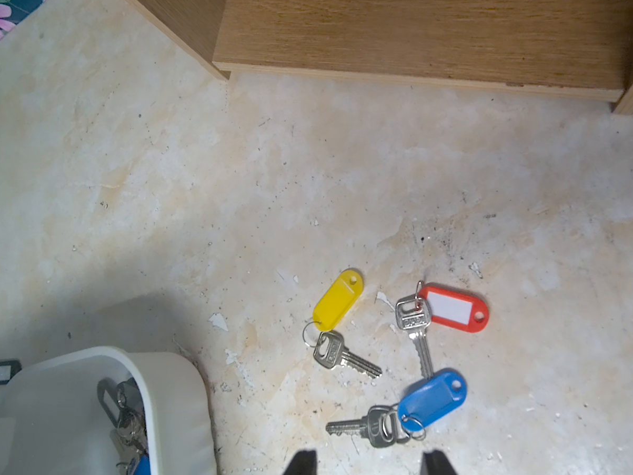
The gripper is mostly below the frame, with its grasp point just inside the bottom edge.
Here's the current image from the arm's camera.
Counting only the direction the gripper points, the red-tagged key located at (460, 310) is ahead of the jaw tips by 5in.
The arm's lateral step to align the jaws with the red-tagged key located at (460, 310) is 3in right.
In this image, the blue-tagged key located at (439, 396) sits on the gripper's right.
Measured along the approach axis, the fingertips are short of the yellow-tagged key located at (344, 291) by 6in.
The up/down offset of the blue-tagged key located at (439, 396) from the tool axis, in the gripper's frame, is 3in down.
